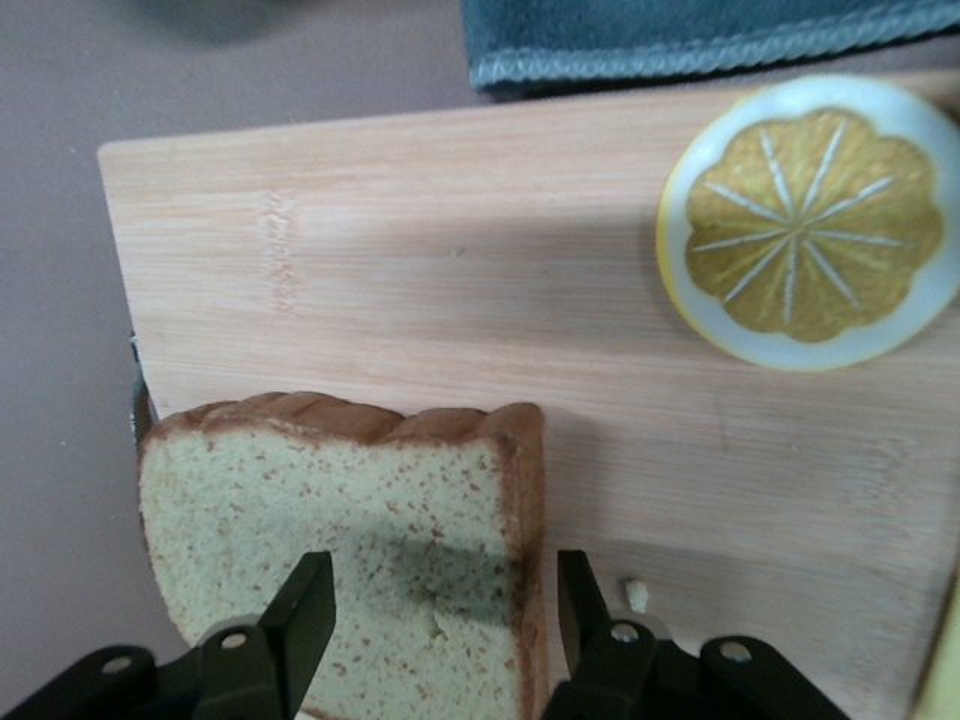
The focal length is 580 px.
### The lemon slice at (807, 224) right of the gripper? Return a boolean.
true

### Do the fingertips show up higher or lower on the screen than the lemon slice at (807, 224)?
lower

